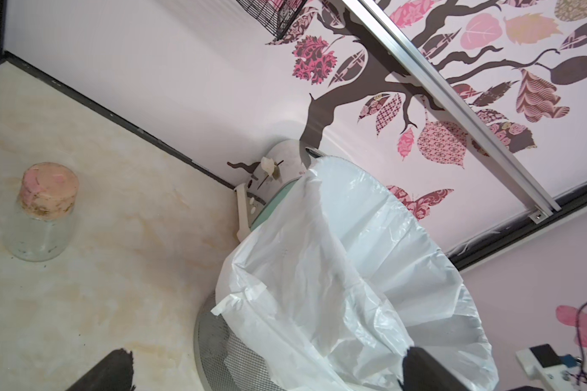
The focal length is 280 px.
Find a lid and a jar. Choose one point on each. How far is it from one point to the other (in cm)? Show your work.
Lid: pixel (50, 185), depth ~ 28.4 cm
Jar: pixel (38, 228), depth ~ 30.1 cm
Offset in the image plane ~ 4.8 cm
Depth offset = 30.1 - 28.4 = 1.7 cm
Total distance = sqrt(offset in the image plane**2 + depth offset**2) = sqrt(4.8**2 + 1.7**2) = 5.1 cm
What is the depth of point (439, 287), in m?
0.37
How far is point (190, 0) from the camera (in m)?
0.46
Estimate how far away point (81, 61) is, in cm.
50.9
